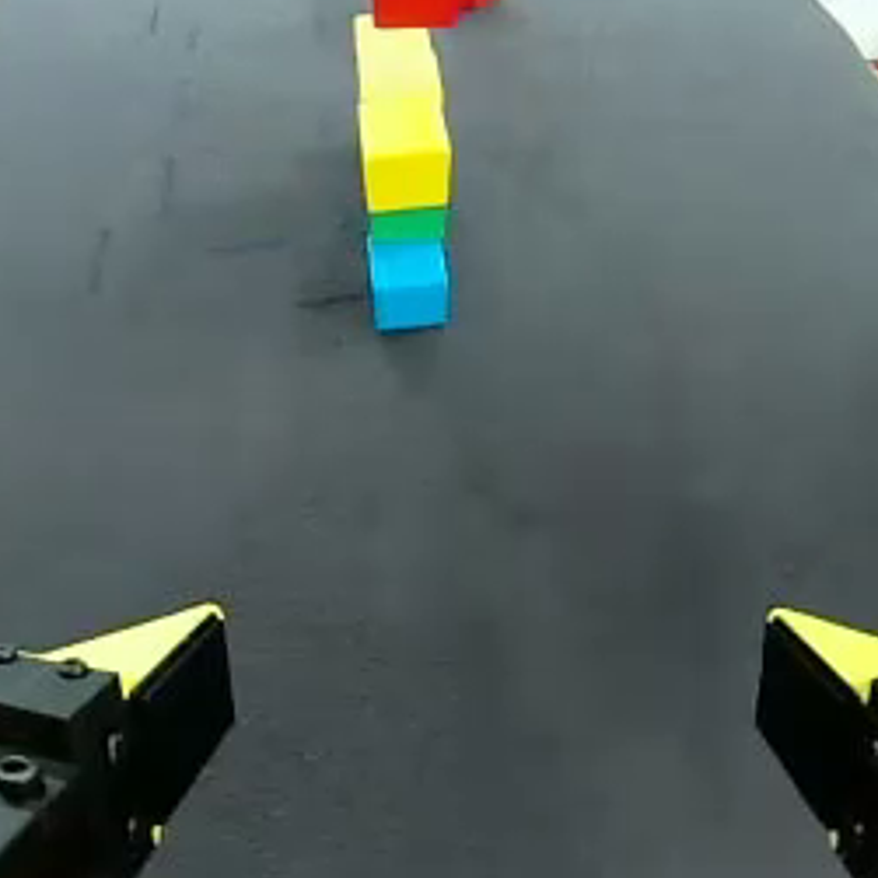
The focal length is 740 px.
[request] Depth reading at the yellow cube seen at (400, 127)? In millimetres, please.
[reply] about 258 millimeters
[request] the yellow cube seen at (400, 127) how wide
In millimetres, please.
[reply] about 31 millimeters
